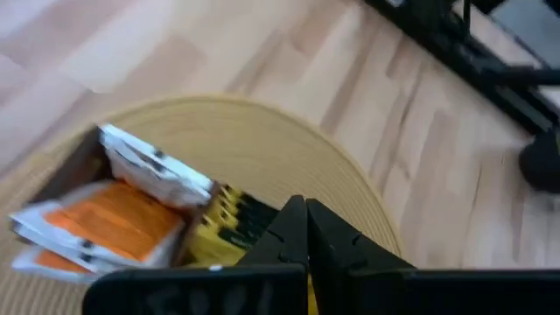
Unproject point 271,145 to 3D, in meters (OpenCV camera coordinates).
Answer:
(-0.010, -0.014, 0.276)

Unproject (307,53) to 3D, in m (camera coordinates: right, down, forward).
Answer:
(0.029, -0.125, 0.331)

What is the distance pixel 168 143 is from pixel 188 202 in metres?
0.076

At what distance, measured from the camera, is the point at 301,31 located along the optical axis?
33.8cm

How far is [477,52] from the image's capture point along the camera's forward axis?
0.414 metres

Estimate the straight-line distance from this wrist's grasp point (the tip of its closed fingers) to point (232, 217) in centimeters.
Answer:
7.0

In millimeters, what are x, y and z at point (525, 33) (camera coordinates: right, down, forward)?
(469, -244, 542)

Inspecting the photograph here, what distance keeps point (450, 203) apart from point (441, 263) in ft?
0.245

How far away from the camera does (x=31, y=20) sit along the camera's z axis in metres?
0.235

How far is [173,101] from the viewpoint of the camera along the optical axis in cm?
25.5

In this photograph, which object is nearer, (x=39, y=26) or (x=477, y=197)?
(x=39, y=26)

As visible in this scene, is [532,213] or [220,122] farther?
[532,213]

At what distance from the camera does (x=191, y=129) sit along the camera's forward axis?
0.826 ft

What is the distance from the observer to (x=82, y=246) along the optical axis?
136 mm

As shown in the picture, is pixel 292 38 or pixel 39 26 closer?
pixel 39 26

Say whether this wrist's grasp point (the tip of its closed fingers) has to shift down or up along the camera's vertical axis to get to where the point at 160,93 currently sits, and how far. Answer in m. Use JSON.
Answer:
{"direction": "up", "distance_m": 0.080}

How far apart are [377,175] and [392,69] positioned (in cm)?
15.5

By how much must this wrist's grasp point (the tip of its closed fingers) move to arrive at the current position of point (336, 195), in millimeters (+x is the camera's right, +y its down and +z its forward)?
(44, 17, 177)

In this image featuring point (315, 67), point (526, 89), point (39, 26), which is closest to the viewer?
point (39, 26)

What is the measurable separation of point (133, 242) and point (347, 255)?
133mm

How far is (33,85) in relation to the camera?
221 mm

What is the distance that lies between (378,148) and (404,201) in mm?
66

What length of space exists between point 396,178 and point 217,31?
0.254m

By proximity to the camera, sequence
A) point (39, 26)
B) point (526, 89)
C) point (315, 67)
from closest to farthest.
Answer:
point (39, 26), point (315, 67), point (526, 89)

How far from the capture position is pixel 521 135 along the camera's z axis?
433mm

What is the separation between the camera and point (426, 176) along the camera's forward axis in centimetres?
34.0

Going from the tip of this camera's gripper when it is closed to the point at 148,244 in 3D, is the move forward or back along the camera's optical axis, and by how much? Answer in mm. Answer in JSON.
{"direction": "forward", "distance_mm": 48}
